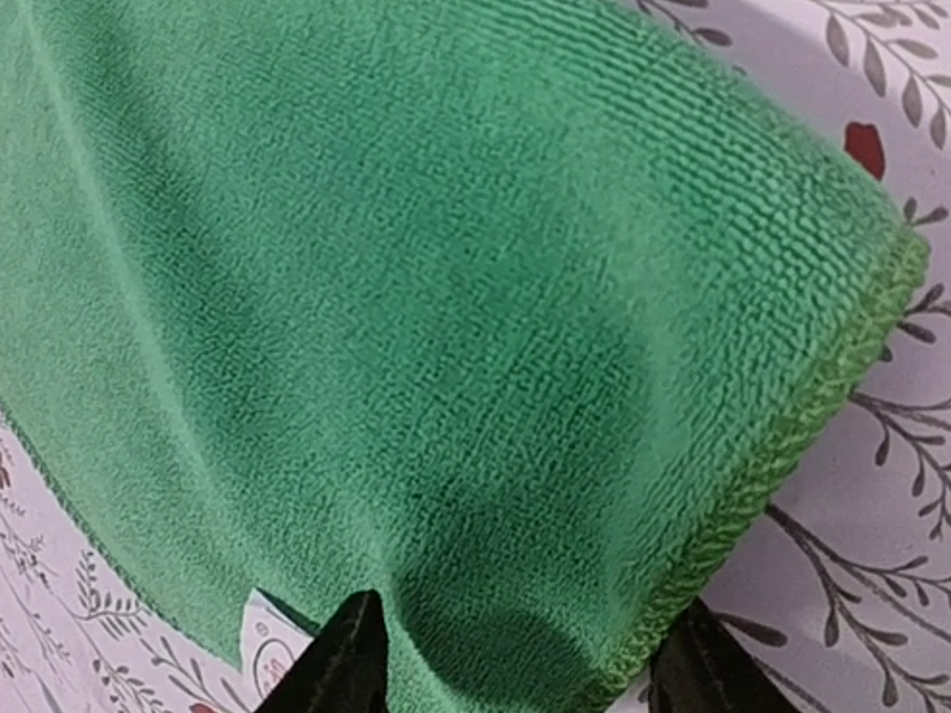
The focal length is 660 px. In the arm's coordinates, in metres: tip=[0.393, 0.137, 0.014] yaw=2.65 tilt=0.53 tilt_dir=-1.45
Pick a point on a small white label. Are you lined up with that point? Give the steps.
Small white label: at (272, 642)
Going straight down, the gripper lands at: (518, 618)
Gap right in the picture ≈ -0.049 m
Gap up in the picture ≈ -0.015 m
Picture right, in the arm's axes = (cos(yaw), sin(yaw)) = (cos(2.65), sin(2.65)) = (-0.882, 0.472)
Picture up, in the arm's axes = (-sin(yaw), cos(yaw)) = (-0.472, -0.882)
Move = gap right × picture right + gap up × picture up = -0.049 × (-0.882, 0.472) + (-0.015) × (-0.472, -0.882) = (0.050, -0.010) m
Target = tip + move = (0.393, 0.137) + (0.050, -0.010) = (0.443, 0.127) m
Distance to move = √(0.050² + (-0.010)²) = 0.051 m
Lined up (within 0.02 m)? 0.051 ≥ 0.02, so no
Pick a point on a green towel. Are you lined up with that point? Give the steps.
Green towel: at (359, 259)
Going straight down, the gripper lands at: (518, 618)
Gap right in the picture ≈ -0.026 m
Gap up in the picture ≈ 0.057 m
Picture right, in the arm's axes = (cos(yaw), sin(yaw)) = (cos(2.65), sin(2.65)) = (-0.882, 0.472)
Picture up, in the arm's axes = (-sin(yaw), cos(yaw)) = (-0.472, -0.882)
Move = gap right × picture right + gap up × picture up = -0.026 × (-0.882, 0.472) + 0.057 × (-0.472, -0.882) = (-0.004, -0.063) m
Target = tip + move = (0.393, 0.137) + (-0.004, -0.063) = (0.389, 0.074) m
Distance to move = √((-0.004)² + (-0.063)²) = 0.063 m
Lined up (within 0.02 m)? 0.063 ≥ 0.02, so no
